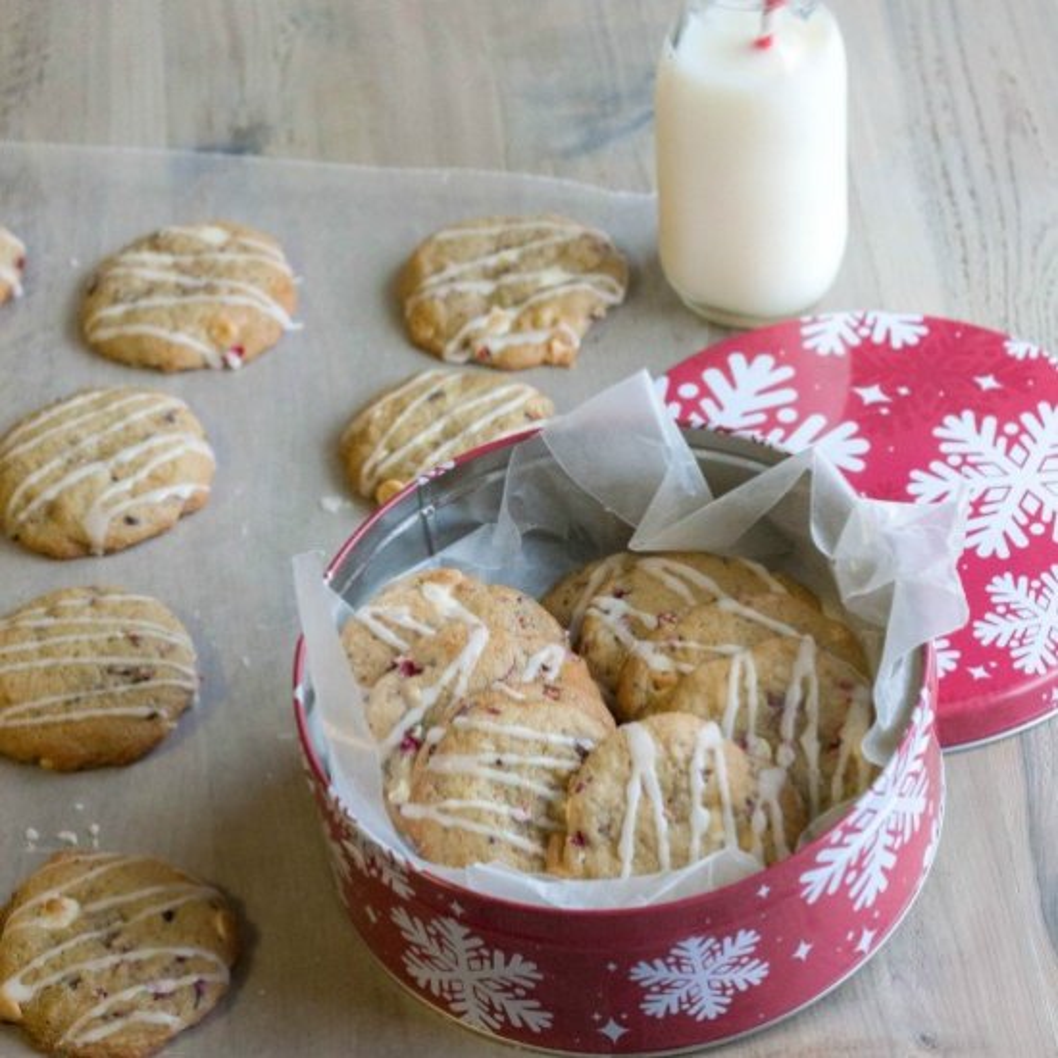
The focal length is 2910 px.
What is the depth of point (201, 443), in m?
1.03
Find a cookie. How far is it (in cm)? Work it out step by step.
Pixel: (670, 803)
Edge pixels: (564, 814), (793, 791)
Span in pixels = sqrt((793 - 564)**2 + (814 - 791)**2) = 230 px
True span ~ 6.3 cm
Distance = focal length * true span / span in pixels = 2910 * 6.3 / 230 = 79.7 cm
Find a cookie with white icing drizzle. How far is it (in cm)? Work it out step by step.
Pixel: (660, 601)
Edge pixels: (570, 631), (781, 574)
Span in pixels = sqrt((781 - 570)**2 + (631 - 574)**2) = 219 px
True span ~ 6.6 cm
Distance = focal length * true span / span in pixels = 2910 * 6.6 / 219 = 87.7 cm
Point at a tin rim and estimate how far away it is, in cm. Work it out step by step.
Pixel: (501, 901)
Edge pixels: (299, 635), (916, 889)
Span in pixels = sqrt((916 - 299)**2 + (889 - 635)**2) = 667 px
True span ~ 18.6 cm
Distance = focal length * true span / span in pixels = 2910 * 18.6 / 667 = 81.1 cm
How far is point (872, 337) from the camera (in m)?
1.03
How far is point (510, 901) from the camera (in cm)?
77.3
